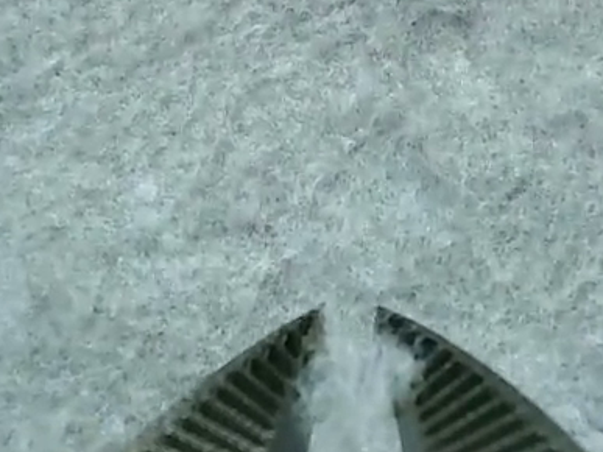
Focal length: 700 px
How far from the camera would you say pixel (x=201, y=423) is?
It's about 103 mm away.
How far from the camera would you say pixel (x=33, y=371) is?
It's about 178 mm away.
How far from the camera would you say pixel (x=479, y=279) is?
It's about 167 mm away.
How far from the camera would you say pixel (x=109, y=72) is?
It's about 201 mm away.
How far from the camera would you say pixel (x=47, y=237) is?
It's about 189 mm away.
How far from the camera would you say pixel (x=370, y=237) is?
It's about 175 mm away.
